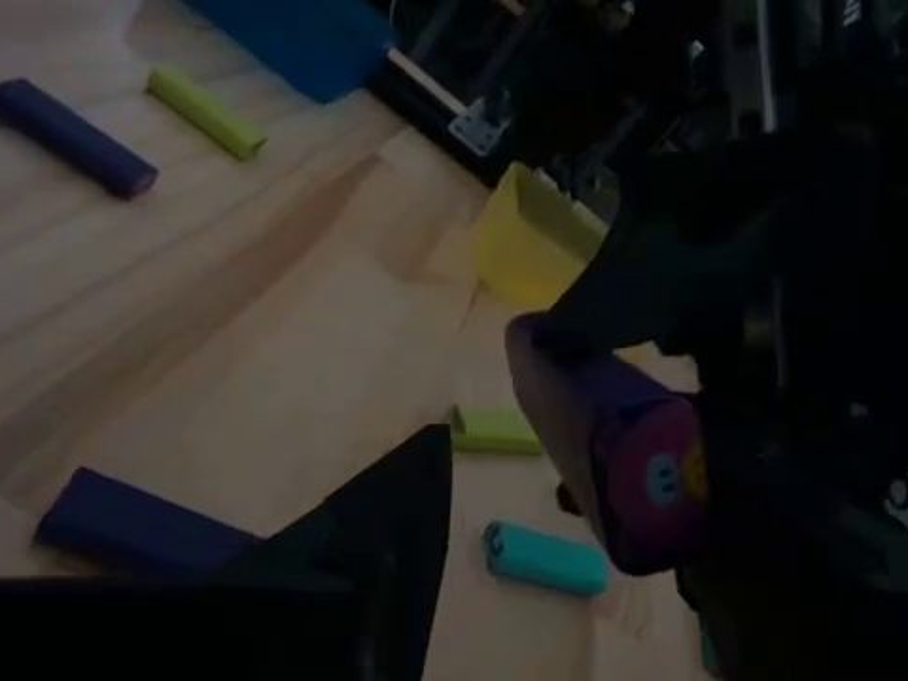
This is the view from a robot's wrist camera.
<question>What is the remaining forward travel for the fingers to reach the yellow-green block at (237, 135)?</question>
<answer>13.2 inches</answer>
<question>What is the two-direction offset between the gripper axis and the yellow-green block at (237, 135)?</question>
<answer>Left: 7.4 inches, then up: 1.9 inches</answer>
